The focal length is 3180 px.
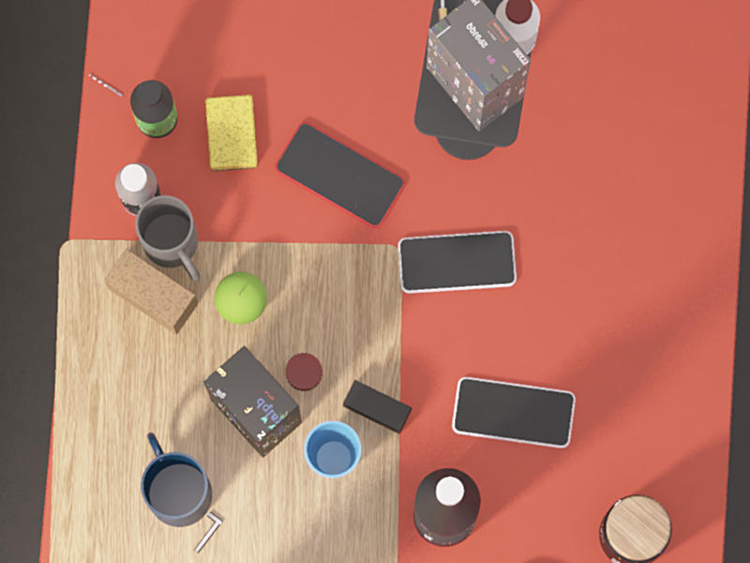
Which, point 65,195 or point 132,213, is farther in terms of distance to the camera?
point 65,195

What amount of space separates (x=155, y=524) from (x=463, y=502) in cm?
43.4

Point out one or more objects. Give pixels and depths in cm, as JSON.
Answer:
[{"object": "bottle", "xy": [446, 507], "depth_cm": 359.1}, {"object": "jar", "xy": [635, 530], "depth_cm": 374.4}]

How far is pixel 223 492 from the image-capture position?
3.85m

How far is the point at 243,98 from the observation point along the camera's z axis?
12.837 ft

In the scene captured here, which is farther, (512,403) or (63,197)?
(63,197)

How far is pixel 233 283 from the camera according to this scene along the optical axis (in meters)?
3.84

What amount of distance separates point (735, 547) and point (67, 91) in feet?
3.86

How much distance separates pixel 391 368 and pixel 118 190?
396 mm

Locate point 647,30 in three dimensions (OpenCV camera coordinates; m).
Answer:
(0.338, -0.312, 3.951)

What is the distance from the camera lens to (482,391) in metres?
3.87

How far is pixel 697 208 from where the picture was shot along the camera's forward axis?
12.838 ft

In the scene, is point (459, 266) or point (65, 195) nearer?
point (459, 266)

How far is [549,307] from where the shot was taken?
12.773 feet

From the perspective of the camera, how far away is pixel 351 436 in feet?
12.44

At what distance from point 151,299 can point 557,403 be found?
0.51m

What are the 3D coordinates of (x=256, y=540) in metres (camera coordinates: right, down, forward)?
(-0.143, 0.312, 3.846)

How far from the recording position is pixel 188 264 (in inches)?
149.95
